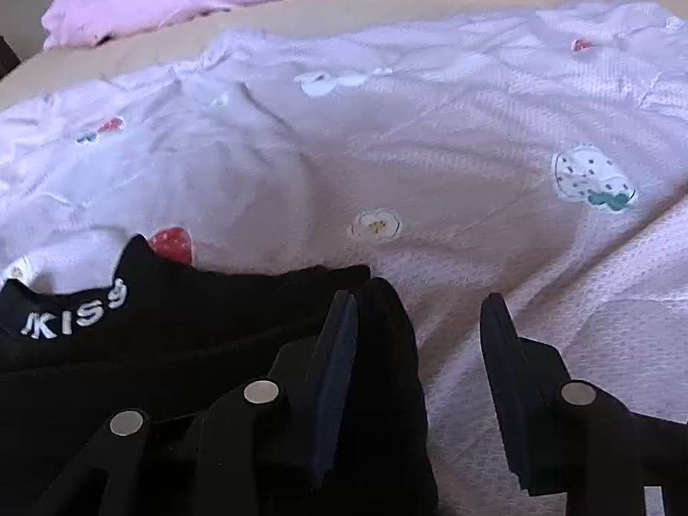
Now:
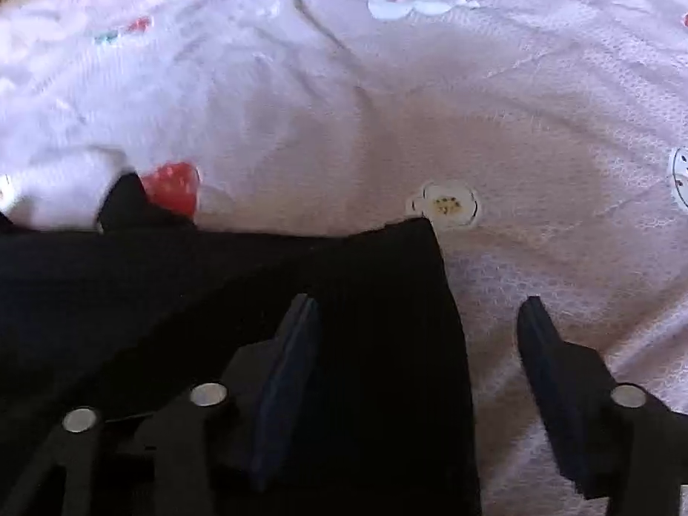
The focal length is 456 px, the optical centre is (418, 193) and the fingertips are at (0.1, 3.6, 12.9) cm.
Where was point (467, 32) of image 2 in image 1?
[382, 96]
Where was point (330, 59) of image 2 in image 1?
[276, 135]
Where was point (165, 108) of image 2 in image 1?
[150, 190]
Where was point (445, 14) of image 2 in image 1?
[363, 84]
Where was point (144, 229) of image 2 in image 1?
[158, 275]
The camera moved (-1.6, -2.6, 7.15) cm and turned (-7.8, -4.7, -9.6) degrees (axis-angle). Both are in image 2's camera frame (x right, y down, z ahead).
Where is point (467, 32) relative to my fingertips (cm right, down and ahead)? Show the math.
Match in image 1: (382, 96)
Lens distortion: too large to triangulate
Depth ≈ 31.2 cm
Right of the camera ≈ 3.5 cm
Down from the camera ≈ -11.5 cm
Offset = (right, down, depth) - fingertips = (3.5, -11.5, 31.2) - (0.1, 3.6, 12.9) = (3.4, -15.1, 18.3) cm
Between the fingers? no
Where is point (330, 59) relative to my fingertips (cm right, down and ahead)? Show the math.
Match in image 1: (276, 135)
Lens distortion: small
With the camera's turn undone = (276, 135) rotated by (7.8, 4.7, 9.6) degrees = (329, 52)
Shift in y = 52 - 59 = -7 px, too small to triangulate
Depth ≈ 30.4 cm
Right of the camera ≈ -6.1 cm
Down from the camera ≈ -9.3 cm
Offset = (right, down, depth) - fingertips = (-6.1, -9.3, 30.4) - (0.1, 3.6, 12.9) = (-6.2, -12.9, 17.5) cm
Between the fingers? no
